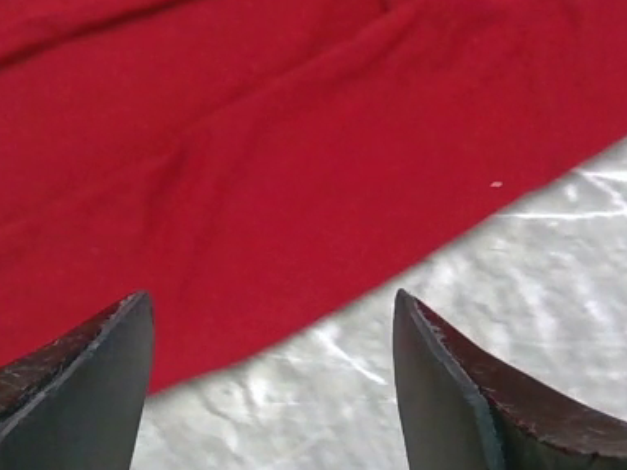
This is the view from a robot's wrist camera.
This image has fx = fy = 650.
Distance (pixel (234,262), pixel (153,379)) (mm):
65
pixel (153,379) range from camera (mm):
292
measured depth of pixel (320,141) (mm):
308
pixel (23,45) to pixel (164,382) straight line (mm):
171
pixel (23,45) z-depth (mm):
297
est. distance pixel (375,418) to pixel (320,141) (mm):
134
